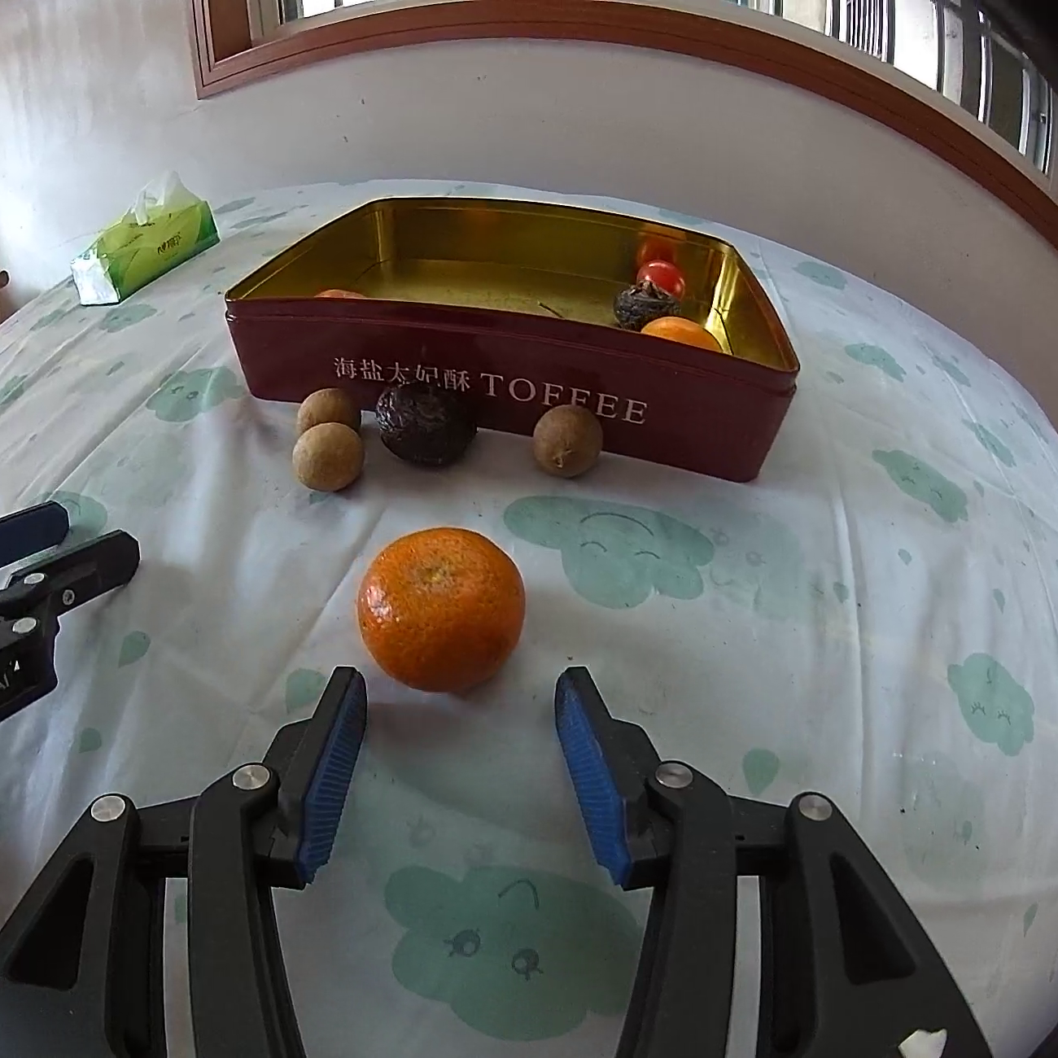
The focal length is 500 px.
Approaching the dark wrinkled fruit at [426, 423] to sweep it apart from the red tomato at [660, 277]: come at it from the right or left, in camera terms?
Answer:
right
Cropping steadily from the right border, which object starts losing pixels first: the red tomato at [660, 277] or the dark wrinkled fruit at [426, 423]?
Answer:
the red tomato
